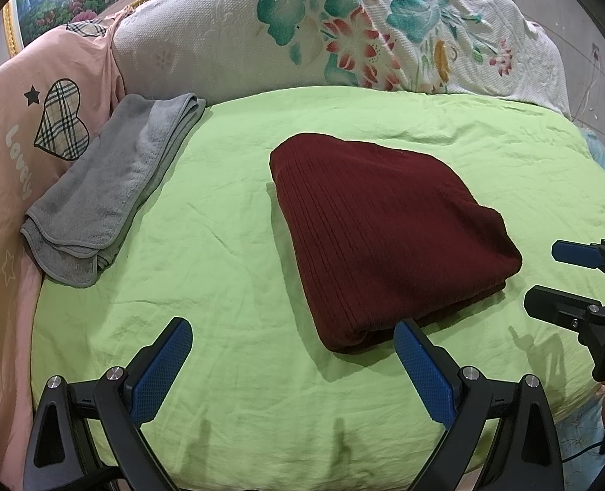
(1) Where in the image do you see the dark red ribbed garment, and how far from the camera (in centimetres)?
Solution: [384, 235], 20.3 cm
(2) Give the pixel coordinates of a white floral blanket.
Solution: [339, 35]
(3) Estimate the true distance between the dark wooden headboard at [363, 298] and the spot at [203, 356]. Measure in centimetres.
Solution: not in this picture
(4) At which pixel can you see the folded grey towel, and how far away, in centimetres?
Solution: [110, 186], 34.1 cm
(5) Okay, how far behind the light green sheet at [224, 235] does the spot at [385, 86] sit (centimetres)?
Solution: 20.8 cm
